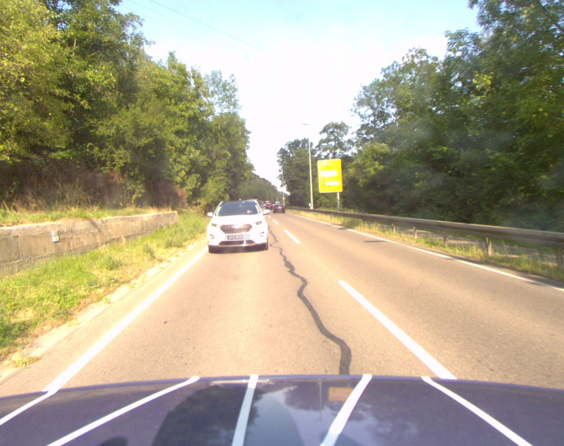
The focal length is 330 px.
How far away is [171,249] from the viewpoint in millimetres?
11564

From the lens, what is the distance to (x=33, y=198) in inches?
406

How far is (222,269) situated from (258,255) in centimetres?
214

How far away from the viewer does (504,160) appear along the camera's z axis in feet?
37.0

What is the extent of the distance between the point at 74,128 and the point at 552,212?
1944 cm

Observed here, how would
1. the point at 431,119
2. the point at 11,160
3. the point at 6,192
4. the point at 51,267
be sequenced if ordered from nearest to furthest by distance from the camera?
the point at 51,267 < the point at 6,192 < the point at 11,160 < the point at 431,119

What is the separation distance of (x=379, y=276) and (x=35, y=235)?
7566mm

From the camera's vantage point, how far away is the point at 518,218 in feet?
49.4

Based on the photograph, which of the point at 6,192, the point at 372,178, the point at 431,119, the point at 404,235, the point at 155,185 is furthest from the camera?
the point at 372,178

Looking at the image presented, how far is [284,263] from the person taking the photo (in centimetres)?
908

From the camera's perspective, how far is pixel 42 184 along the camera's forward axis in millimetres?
10767

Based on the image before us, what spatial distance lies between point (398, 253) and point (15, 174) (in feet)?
39.6

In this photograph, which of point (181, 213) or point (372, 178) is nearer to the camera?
point (181, 213)

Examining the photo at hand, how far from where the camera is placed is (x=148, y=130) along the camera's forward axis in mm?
15365

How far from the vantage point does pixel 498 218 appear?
536 inches

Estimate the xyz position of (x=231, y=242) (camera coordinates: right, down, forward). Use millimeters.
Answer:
(-1539, 550, 9789)

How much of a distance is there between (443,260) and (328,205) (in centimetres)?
4524

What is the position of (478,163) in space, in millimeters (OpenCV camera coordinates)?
(9221, -2857, 16620)

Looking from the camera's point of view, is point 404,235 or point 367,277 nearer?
point 367,277

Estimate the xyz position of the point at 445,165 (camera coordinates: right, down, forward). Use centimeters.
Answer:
(850, -304, 1827)

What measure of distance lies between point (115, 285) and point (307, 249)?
255 inches

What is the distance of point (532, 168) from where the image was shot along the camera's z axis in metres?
13.9
